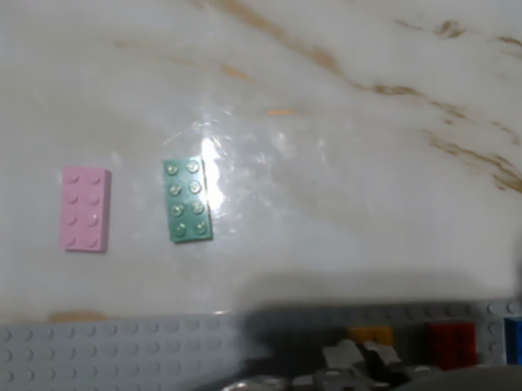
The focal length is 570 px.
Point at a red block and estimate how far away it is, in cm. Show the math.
Location: (450, 335)
Edge pixels: (429, 347), (474, 343)
Apparent size = sqrt((474 - 429)**2 + (347 - 343)**2) = 45 px
Actual size ~ 1.7 cm
Distance = focal length * actual size / apparent size = 570 * 1.7 / 45 = 21.5 cm
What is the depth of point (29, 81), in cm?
22.8
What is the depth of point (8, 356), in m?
0.222
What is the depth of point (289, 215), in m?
0.230
